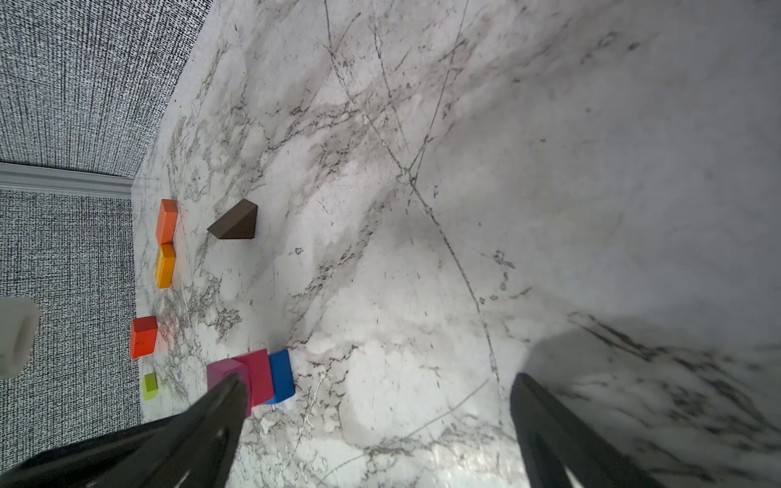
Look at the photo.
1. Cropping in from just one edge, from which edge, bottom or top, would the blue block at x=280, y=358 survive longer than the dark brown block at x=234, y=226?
top
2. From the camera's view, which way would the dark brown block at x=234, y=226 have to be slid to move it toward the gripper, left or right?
right
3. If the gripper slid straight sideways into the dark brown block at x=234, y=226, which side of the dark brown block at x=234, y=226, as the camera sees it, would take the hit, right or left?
right
